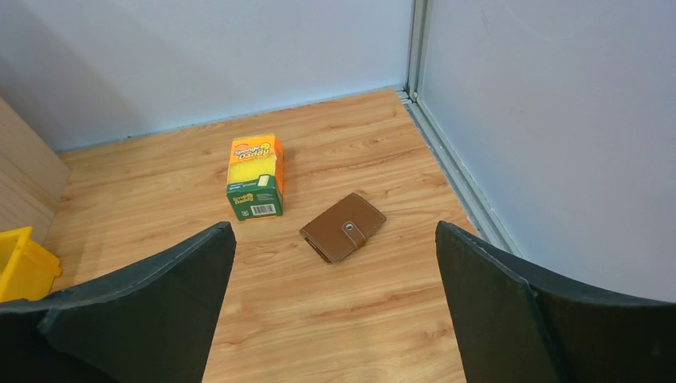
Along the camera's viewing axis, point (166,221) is 55 centimetres out.
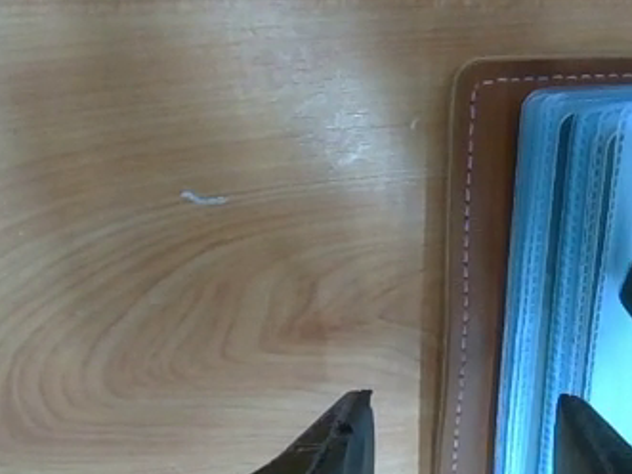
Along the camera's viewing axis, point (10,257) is 14 centimetres out.
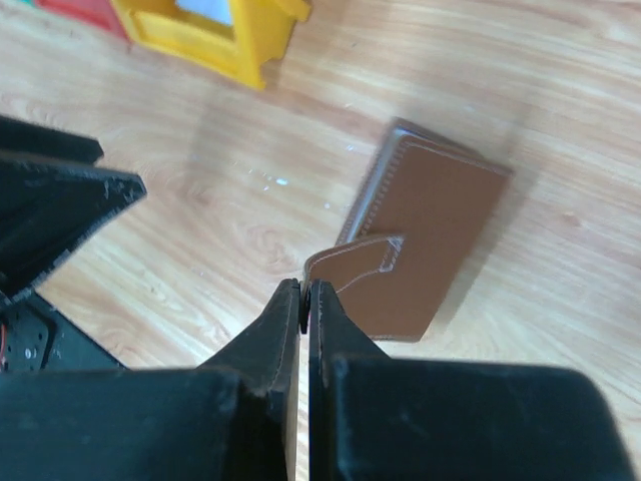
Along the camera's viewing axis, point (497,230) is 25 centimetres out.
